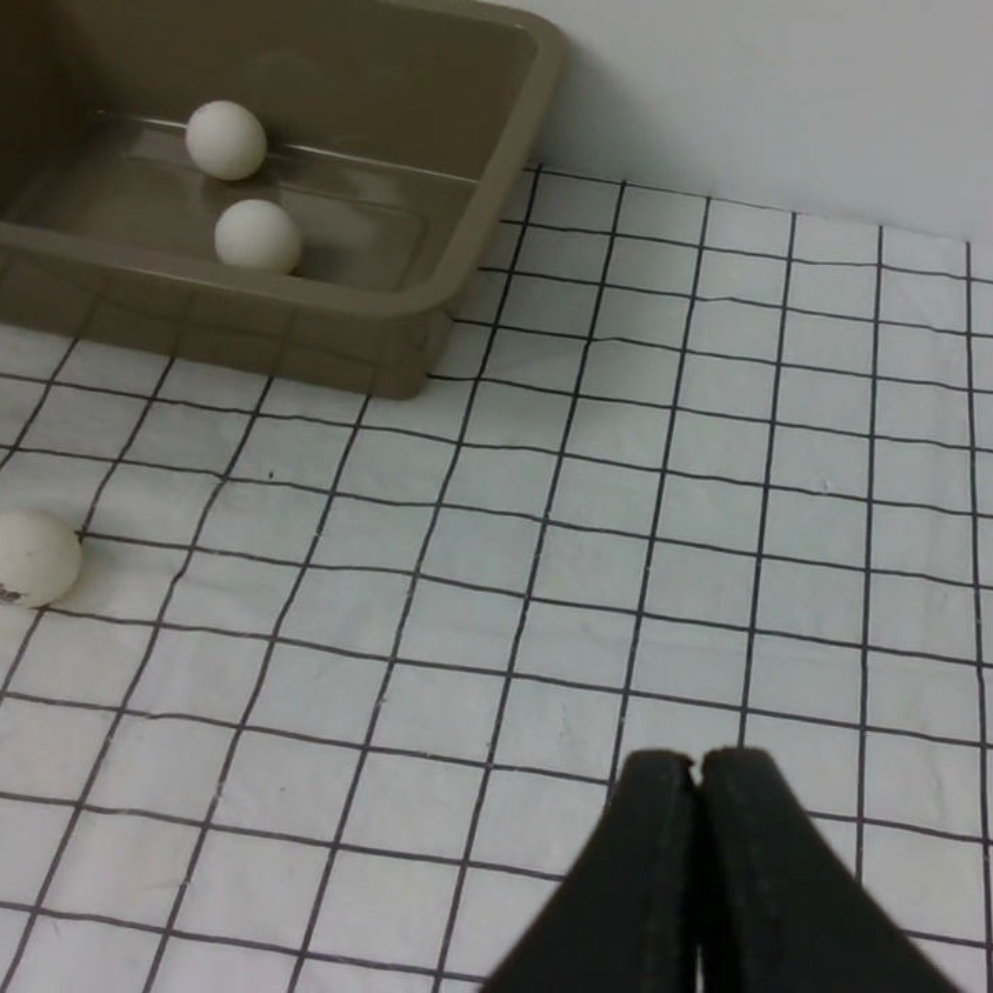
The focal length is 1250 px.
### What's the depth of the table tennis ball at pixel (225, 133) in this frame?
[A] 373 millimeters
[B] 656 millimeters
B

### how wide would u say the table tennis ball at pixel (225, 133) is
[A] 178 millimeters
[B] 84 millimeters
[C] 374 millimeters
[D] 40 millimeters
D

